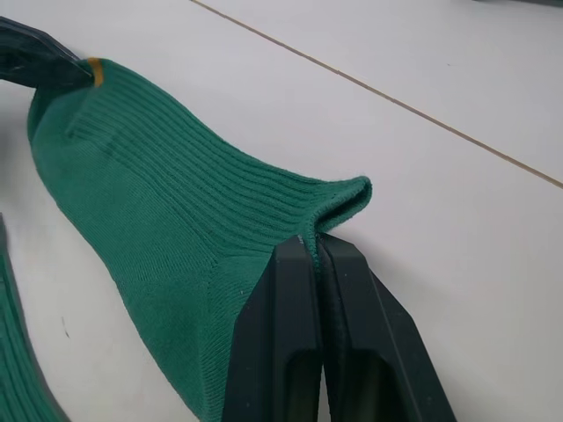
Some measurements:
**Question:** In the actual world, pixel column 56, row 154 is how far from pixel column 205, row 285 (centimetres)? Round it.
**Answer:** 13 cm

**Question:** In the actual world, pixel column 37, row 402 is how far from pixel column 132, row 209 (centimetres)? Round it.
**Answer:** 8 cm

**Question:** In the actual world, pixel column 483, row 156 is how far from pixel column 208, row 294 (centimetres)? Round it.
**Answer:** 15 cm

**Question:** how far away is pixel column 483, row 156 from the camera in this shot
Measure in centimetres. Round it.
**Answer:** 18 cm

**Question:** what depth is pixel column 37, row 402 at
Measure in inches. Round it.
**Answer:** 5 in

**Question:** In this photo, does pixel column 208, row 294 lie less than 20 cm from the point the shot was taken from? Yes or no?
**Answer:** yes

